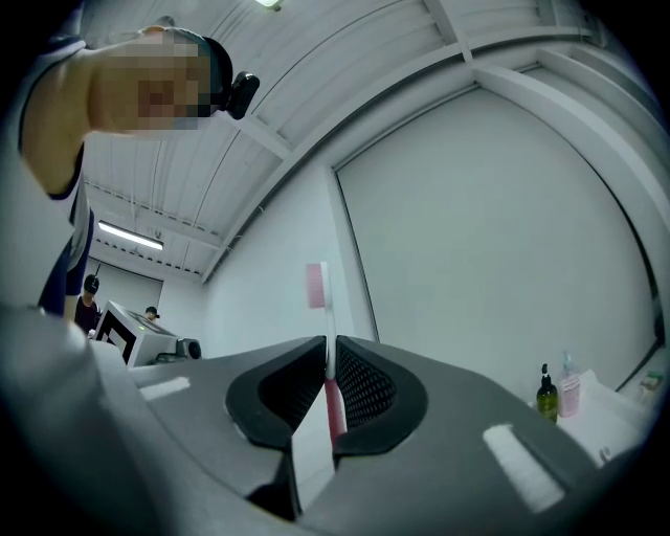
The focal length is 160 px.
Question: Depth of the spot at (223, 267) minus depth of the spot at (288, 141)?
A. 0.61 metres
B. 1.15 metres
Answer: B. 1.15 metres

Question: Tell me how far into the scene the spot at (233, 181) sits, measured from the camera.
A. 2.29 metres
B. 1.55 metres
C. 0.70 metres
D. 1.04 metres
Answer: B. 1.55 metres

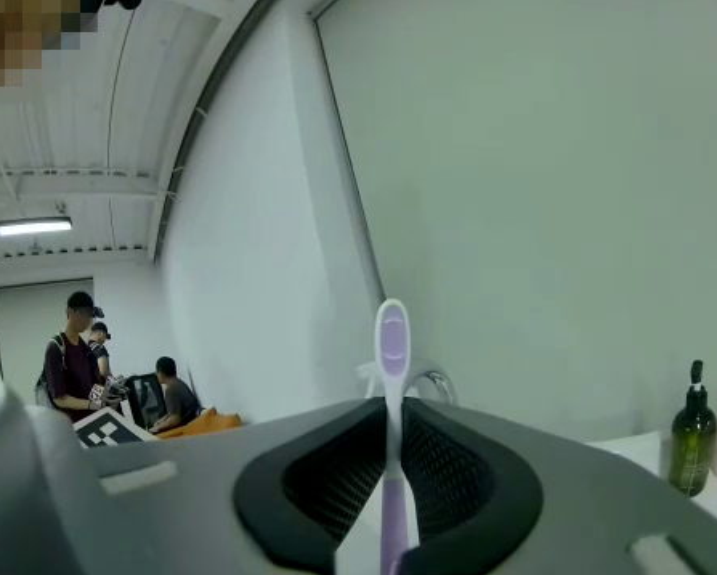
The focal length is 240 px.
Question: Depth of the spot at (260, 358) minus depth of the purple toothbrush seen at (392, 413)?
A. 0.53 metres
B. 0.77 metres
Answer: B. 0.77 metres

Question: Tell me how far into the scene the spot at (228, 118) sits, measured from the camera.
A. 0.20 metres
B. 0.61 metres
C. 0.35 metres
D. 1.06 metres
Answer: D. 1.06 metres

